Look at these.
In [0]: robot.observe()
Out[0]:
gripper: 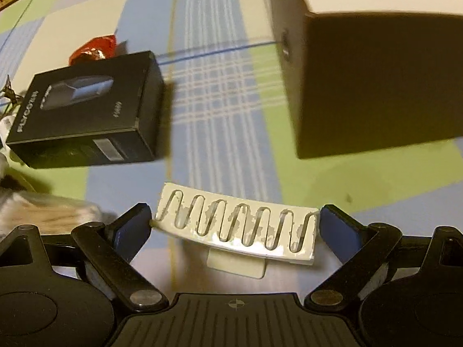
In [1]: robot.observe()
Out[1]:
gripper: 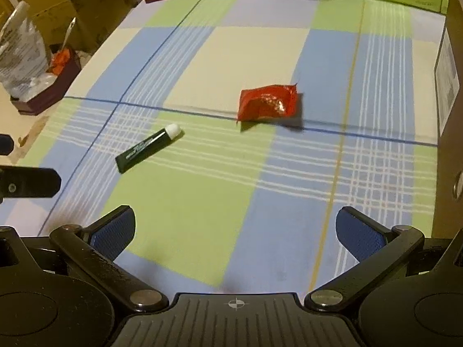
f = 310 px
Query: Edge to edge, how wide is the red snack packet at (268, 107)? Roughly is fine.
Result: 33 millimeters
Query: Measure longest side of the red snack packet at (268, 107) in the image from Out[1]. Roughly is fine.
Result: 60 millimeters
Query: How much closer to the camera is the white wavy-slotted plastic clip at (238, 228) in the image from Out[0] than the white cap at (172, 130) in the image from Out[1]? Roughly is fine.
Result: 199 millimeters
